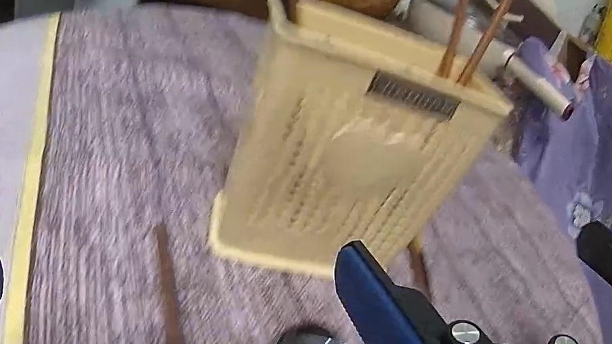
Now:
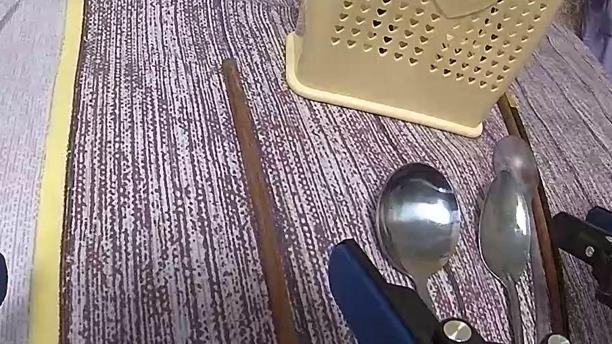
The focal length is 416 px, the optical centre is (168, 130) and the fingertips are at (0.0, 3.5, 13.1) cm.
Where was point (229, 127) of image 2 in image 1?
[155, 285]
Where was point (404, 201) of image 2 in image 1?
out of view
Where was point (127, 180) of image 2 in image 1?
[72, 327]
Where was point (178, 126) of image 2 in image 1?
[114, 281]
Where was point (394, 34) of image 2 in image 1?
[303, 210]
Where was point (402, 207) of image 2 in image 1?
out of view
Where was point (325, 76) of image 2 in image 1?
[242, 239]
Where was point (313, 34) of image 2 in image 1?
[232, 209]
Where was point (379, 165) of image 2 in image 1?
[279, 317]
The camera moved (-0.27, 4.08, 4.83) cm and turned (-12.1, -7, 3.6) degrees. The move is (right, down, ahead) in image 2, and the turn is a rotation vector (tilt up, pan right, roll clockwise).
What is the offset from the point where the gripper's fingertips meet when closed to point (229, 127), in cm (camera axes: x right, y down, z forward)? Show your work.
In image 1: (155, 285)
Lens distortion: too large to triangulate
Estimated depth ≈ 19.7 cm
Right of the camera = (x - centre x) · depth / focal length = (229 - 168) · 19.7 / 416 = 2.9 cm
Down from the camera = (y - centre y) · depth / focal length = (127 - 130) · 19.7 / 416 = -0.1 cm
From the fingertips = (right, down, depth) - fingertips = (2.9, -0.1, 19.7) - (0.0, 3.5, 13.1) = (2.9, -3.6, 6.6) cm
Is that point where the fingertips would close? no
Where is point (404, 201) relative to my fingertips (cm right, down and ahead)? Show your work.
In image 1: out of view, so can't triangulate
Estimated depth ≈ 14.9 cm
Right of the camera ≈ 9.7 cm
Down from the camera ≈ 2.9 cm
From the fingertips = (right, down, depth) - fingertips = (9.7, 2.9, 14.9) - (0.0, 3.5, 13.1) = (9.7, -0.6, 1.8) cm
Is that point where the fingertips would close? no
